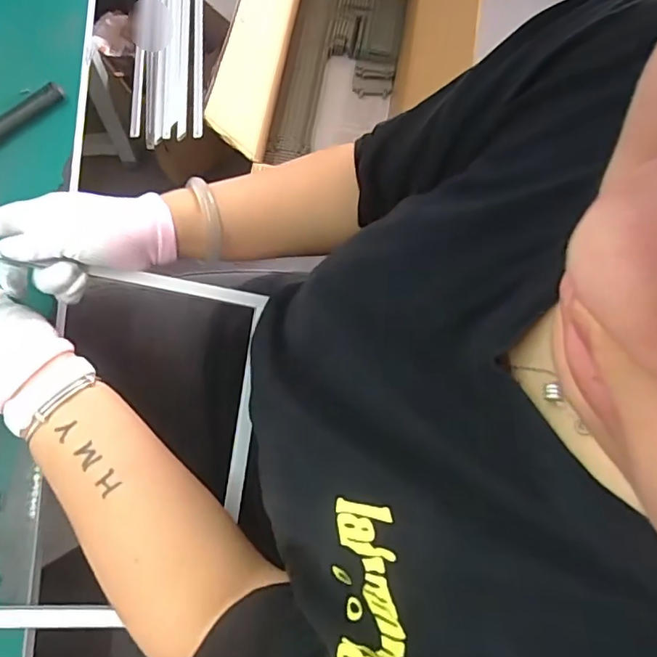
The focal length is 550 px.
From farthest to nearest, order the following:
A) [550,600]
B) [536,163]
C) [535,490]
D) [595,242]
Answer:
1. [536,163]
2. [535,490]
3. [550,600]
4. [595,242]

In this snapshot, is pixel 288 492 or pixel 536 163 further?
pixel 288 492

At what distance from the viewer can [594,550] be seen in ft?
0.689

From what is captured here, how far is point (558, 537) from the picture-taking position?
0.218m

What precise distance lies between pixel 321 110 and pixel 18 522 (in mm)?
996

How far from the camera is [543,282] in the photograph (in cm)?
26.0

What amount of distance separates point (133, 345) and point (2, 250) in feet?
0.568

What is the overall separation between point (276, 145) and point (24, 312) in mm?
791

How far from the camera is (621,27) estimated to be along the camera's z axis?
24.8 centimetres

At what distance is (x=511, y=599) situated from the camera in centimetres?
21.3

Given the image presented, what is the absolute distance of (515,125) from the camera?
0.281 m

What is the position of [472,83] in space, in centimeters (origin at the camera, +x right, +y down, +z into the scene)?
(8.5, -14.6, 32.3)

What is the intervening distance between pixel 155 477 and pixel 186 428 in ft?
0.598

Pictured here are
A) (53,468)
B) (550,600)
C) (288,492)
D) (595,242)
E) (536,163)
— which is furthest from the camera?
(53,468)

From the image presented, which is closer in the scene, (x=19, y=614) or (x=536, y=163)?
(x=536, y=163)

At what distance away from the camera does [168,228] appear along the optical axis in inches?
16.37

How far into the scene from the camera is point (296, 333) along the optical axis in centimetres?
37.2

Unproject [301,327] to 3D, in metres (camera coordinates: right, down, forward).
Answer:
(-0.019, -0.002, 0.366)

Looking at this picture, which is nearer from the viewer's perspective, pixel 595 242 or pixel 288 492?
pixel 595 242

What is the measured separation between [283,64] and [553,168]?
0.976m

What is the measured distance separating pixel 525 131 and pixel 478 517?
181mm

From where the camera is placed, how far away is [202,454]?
54.8 centimetres

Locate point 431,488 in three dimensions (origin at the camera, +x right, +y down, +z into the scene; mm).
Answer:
(43, 67, 254)
